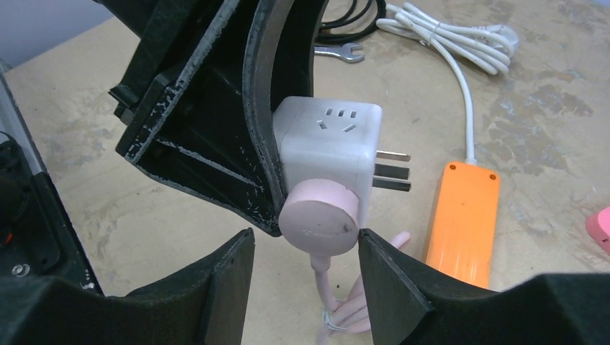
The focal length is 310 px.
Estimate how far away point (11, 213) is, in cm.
32.4
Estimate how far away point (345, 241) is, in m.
0.140
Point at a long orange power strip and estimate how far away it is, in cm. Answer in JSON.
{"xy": [465, 212], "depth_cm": 27.5}
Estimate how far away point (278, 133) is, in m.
0.147
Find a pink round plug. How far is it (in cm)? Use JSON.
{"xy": [319, 215], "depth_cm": 13.4}
